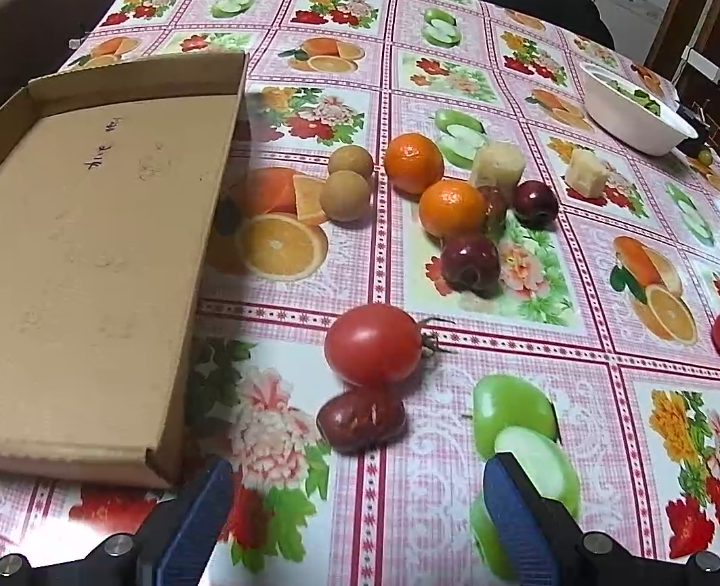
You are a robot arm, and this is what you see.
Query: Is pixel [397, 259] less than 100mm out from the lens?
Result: nope
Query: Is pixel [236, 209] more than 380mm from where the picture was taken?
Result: nope
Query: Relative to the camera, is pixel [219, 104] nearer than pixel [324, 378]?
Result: nope
